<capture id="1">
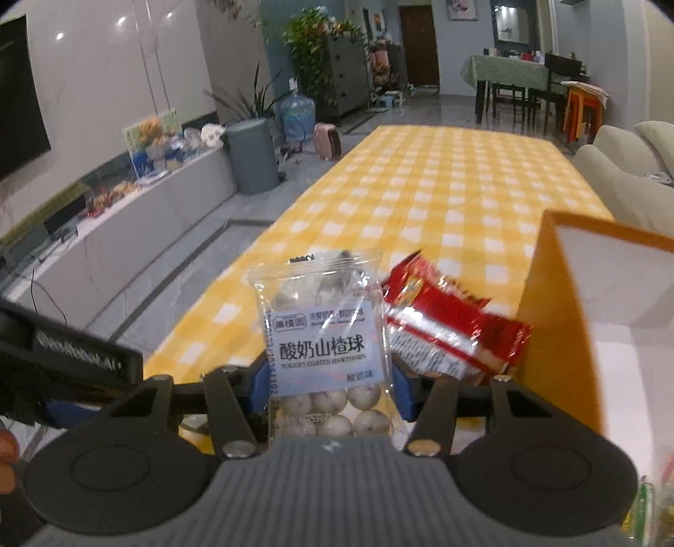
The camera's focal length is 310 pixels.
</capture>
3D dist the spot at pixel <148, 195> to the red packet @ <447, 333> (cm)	144.8
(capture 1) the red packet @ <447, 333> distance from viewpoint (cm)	21.5
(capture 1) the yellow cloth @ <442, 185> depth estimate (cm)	52.2
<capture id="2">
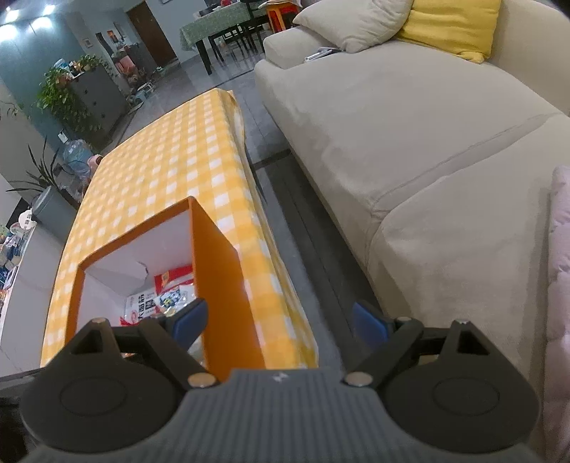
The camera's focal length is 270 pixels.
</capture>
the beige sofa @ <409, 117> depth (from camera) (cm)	41.6
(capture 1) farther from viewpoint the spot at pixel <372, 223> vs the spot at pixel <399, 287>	spot at pixel <372, 223>
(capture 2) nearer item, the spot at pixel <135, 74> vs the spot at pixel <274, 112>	spot at pixel <274, 112>
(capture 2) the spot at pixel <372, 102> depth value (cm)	48.0
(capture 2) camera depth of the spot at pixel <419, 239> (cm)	31.4
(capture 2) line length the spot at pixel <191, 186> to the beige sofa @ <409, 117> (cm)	44.1
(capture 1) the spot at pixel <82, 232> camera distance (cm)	102.0
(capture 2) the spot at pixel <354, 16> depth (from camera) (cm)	65.3
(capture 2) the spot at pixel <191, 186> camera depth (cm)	50.1
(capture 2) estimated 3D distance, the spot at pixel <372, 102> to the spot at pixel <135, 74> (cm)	539.9
